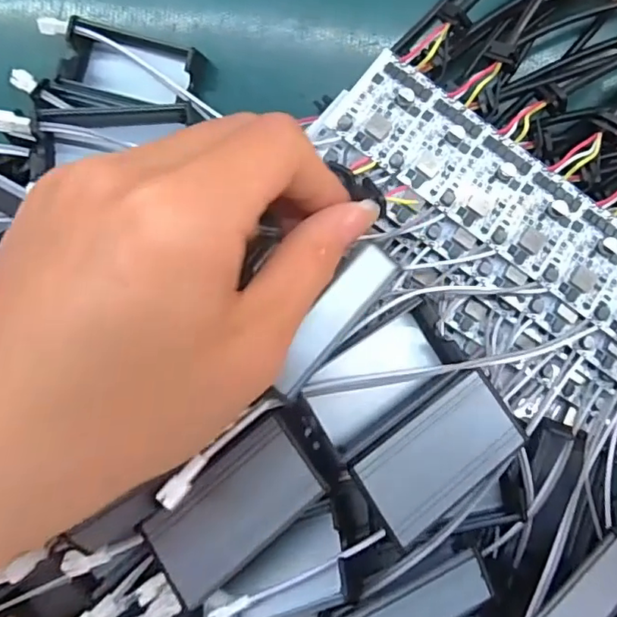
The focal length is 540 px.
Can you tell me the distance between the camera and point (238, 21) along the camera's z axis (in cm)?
23.8

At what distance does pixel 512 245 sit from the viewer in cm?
19.5

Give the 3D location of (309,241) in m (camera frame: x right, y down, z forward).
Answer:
(0.001, -0.020, 0.157)

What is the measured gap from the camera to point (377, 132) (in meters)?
0.196

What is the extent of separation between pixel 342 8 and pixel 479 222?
12.3 cm

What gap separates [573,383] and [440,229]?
0.271ft

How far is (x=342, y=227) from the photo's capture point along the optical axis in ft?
0.536

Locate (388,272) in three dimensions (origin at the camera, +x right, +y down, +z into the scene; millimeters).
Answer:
(26, -12, 168)

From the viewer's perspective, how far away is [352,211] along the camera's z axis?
0.539ft

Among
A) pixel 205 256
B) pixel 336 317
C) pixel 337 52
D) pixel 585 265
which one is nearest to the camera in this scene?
pixel 205 256

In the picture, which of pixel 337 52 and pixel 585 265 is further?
pixel 337 52

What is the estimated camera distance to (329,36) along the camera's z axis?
9.13 inches

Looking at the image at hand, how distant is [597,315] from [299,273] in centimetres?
11.8

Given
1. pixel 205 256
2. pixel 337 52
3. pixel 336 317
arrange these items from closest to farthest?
pixel 205 256
pixel 336 317
pixel 337 52

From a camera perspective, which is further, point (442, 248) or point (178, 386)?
point (442, 248)

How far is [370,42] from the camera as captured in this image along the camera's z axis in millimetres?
229

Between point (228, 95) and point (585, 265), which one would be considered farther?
point (228, 95)

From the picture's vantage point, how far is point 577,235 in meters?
0.192

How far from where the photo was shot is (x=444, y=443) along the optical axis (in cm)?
18.1

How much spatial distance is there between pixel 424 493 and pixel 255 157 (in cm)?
11.7

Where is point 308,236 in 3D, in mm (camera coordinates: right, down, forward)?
(1, -21, 158)

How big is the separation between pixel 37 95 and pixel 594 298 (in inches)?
9.56

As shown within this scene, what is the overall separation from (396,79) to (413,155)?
3.2 centimetres
